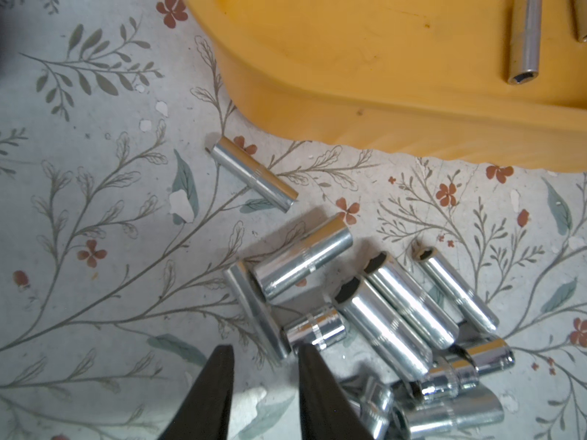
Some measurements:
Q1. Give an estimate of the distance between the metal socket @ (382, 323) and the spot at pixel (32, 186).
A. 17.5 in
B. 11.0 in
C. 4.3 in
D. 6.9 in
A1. D.

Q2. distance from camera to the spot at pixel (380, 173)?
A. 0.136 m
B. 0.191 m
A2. A.

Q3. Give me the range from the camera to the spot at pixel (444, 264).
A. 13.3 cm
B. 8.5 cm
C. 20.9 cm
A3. A.

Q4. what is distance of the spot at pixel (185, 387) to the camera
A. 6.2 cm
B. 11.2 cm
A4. B.

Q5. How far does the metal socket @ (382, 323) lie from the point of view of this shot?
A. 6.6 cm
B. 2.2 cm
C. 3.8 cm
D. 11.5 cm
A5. D.

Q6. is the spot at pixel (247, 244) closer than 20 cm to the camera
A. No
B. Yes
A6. B.

